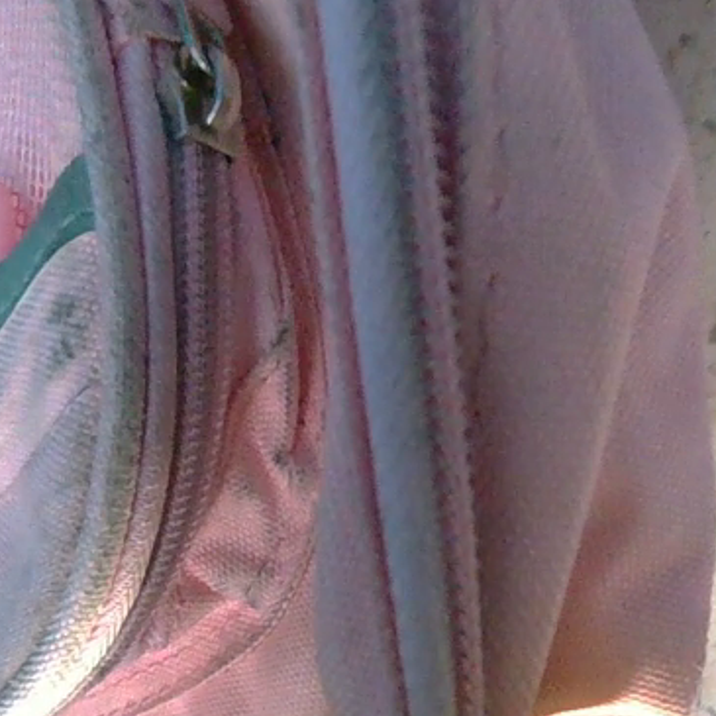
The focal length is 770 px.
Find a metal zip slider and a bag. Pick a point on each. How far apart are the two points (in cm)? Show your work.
Metal zip slider: pixel (203, 101), depth: about 10.9 cm
Bag: pixel (259, 322), depth: about 12.3 cm
Difference in the image plane: about 3.0 cm
Depth difference = 12.3 - 10.9 = 1.4 cm
Total distance = sqrt(difference in the image plane^2 + depth difference^2) = sqrt(3.0^2 + 1.4^2) = 3.3 cm
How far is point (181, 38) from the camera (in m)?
0.11
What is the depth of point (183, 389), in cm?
11.8
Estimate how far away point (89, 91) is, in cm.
10.7
